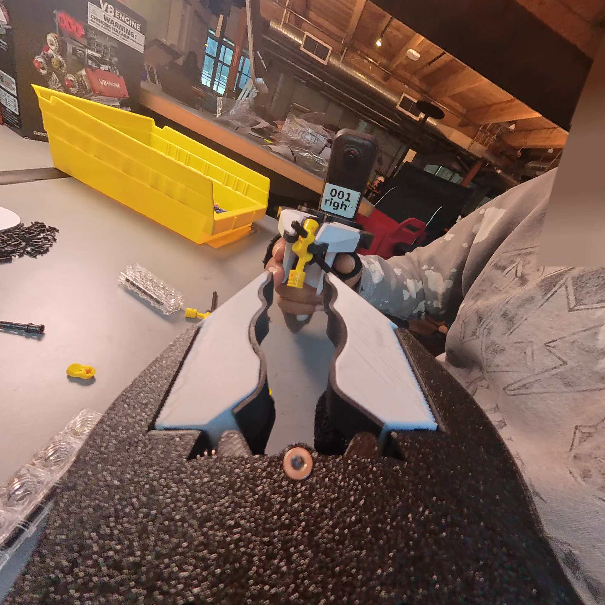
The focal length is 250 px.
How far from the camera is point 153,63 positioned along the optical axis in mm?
738

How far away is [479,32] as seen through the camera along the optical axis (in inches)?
112.31

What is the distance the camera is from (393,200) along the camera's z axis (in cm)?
141.0

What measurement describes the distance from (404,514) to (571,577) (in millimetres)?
222

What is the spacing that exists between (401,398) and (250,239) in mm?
473

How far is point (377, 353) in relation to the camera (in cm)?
8.4

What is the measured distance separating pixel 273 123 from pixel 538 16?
13.198 feet

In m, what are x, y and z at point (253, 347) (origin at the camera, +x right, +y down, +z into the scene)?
(-0.017, 0.015, 0.086)

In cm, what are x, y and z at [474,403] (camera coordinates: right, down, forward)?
(4.6, 2.7, 6.8)

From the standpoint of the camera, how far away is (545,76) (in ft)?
9.774

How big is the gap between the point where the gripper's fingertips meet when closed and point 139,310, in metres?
0.185

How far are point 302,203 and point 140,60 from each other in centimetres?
43.1

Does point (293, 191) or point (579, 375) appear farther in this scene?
point (293, 191)

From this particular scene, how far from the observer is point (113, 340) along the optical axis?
8.27 inches

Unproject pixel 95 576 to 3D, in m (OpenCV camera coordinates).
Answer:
(-0.031, 0.042, 0.038)

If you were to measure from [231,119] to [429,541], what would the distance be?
854mm

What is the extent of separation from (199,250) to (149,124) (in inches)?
13.76

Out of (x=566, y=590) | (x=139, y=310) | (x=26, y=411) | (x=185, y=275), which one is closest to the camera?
(x=566, y=590)

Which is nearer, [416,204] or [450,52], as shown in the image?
[416,204]

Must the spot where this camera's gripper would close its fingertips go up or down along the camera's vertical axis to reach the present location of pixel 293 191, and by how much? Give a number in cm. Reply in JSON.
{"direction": "up", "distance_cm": 27.9}

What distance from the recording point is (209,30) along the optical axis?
169.48 inches

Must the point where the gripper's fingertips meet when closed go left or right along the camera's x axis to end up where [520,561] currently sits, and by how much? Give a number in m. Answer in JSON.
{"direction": "right", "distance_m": 0.036}

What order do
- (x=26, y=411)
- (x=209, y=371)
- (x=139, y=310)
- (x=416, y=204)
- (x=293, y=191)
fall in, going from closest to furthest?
1. (x=209, y=371)
2. (x=26, y=411)
3. (x=139, y=310)
4. (x=293, y=191)
5. (x=416, y=204)

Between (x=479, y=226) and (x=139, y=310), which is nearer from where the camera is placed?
(x=139, y=310)

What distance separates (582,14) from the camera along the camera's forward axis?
261.9cm

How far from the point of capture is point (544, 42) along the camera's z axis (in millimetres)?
2765

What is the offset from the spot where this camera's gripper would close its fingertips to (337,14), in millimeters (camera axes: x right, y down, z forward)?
(634, -5231, 4468)
